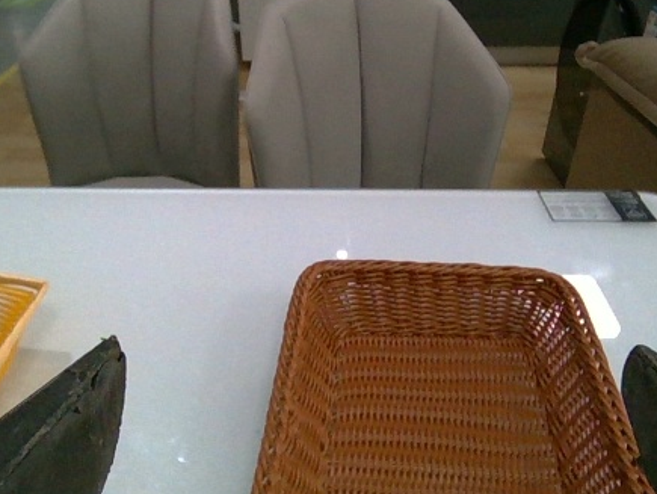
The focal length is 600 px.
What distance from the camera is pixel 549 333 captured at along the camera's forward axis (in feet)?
1.768

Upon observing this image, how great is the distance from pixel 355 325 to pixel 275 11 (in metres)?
0.637

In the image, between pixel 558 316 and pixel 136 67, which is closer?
pixel 558 316

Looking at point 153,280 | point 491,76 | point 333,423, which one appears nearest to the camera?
point 333,423

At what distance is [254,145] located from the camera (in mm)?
991

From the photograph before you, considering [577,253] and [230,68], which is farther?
[230,68]

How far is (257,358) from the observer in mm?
545

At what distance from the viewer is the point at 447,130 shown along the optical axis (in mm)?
1056

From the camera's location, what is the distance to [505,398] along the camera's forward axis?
1.672 ft

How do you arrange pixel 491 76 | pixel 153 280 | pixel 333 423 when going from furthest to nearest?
pixel 491 76 → pixel 153 280 → pixel 333 423

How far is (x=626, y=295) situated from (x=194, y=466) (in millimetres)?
472

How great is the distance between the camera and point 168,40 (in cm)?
110.8

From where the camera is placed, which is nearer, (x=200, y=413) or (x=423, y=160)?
(x=200, y=413)

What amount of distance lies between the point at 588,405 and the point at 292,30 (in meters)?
0.766

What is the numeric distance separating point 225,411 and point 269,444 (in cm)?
9.7

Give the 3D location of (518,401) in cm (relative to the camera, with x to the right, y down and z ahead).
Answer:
(15.9, 12.9, 50.7)

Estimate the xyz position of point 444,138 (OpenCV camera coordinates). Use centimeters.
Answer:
(20.6, -19.4, 106.3)

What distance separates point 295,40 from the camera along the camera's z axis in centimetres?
99.8

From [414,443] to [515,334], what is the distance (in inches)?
6.24

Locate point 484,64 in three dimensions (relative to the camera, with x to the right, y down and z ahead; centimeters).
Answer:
(26.2, -30.8, 100.2)

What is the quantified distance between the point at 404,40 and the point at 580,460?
767mm

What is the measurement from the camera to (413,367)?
0.532 m

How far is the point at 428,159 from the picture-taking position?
3.579 feet
